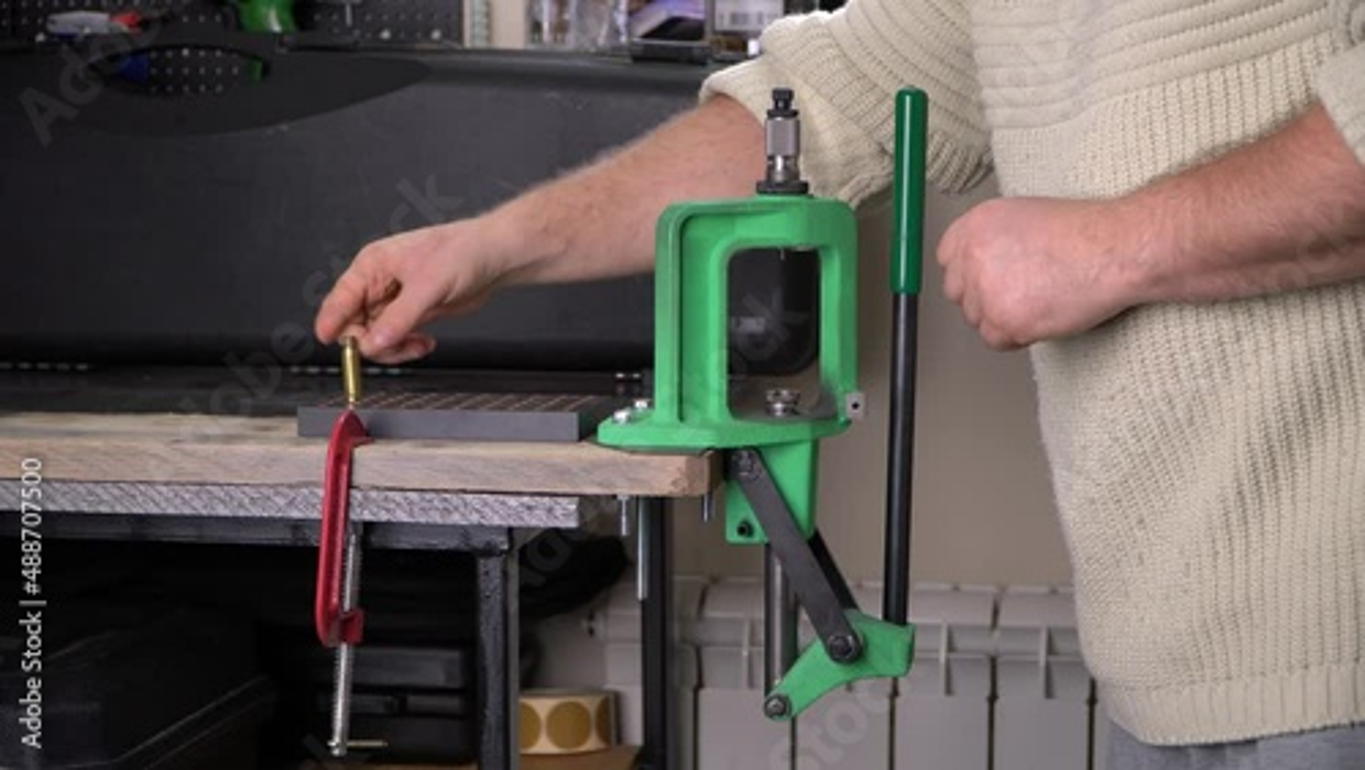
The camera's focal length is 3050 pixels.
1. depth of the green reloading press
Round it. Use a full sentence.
The estimated depth of the green reloading press from the camera is 8 feet.
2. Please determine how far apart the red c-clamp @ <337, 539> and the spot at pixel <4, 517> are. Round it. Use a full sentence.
The distance separating the red c-clamp @ <337, 539> and the spot at pixel <4, 517> is roughly 1 foot.
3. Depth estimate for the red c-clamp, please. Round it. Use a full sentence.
Measured from the camera, the red c-clamp is 8 feet away.
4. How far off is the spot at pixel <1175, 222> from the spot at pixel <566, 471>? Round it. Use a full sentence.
The spot at pixel <1175, 222> lies at a distance from the spot at pixel <566, 471> of about 2 feet.
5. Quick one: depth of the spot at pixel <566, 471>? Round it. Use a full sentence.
Seen from the camera, the spot at pixel <566, 471> lies at a depth of 8 feet.
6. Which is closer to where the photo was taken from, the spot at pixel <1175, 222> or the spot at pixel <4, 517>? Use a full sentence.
For the spot at pixel <1175, 222> versus the spot at pixel <4, 517>, closer to the camera is the spot at pixel <1175, 222>.
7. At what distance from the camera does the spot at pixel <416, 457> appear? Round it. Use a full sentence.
The estimated depth of the spot at pixel <416, 457> from the camera is 8 feet.
